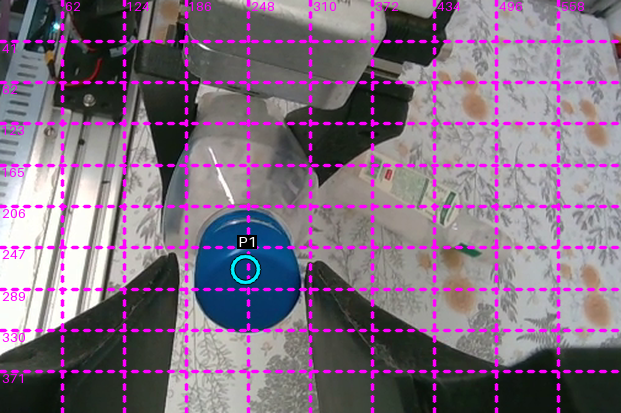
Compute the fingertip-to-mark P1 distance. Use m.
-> 0.017 m
